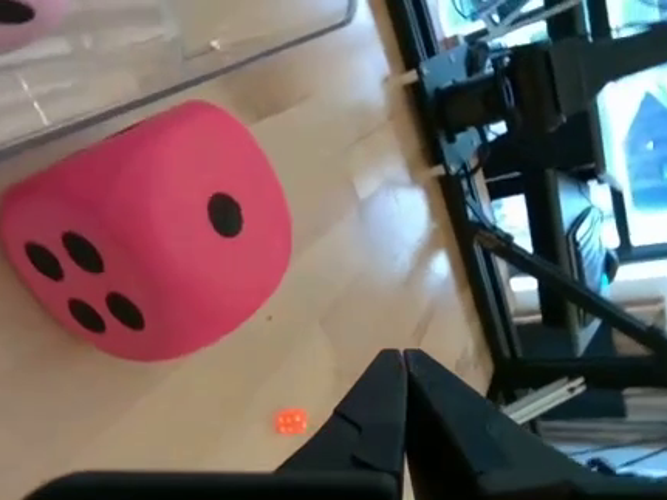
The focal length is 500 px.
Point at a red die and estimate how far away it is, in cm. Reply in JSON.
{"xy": [150, 232], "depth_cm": 17.3}
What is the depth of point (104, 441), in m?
0.233
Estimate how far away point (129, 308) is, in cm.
19.0
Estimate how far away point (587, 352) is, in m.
0.650
